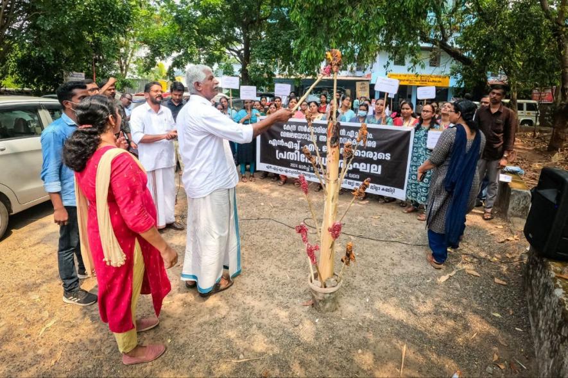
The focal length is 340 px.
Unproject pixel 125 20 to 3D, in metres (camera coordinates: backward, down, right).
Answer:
(-10.53, -5.23, -4.90)

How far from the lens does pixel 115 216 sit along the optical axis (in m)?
2.02

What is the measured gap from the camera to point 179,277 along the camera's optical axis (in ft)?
11.4

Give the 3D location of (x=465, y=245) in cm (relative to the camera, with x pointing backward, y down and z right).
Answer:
(-418, 70, 223)

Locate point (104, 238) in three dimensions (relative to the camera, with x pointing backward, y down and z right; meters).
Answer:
(-1.97, 0.28, -1.03)

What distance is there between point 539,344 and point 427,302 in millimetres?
848

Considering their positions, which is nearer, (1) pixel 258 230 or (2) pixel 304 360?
(2) pixel 304 360

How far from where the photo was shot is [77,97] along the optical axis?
284 centimetres

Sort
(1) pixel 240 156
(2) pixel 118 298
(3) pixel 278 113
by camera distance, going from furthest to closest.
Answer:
(1) pixel 240 156
(3) pixel 278 113
(2) pixel 118 298

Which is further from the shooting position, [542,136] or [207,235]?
[542,136]

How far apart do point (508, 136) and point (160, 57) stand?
1609 centimetres

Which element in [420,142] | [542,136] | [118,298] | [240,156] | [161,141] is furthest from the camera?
[542,136]

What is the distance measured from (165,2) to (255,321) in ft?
56.4

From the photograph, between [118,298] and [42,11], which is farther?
[42,11]

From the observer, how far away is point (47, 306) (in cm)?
301

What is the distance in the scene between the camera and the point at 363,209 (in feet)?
17.8

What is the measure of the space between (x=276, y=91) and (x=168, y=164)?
4701mm

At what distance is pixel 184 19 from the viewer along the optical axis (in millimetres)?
15781

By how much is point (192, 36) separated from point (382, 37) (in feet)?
34.5

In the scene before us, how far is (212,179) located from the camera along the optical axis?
2.85m

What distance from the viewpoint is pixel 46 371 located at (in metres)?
2.33

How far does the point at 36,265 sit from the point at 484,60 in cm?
1084

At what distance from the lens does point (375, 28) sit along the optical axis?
23.3 ft
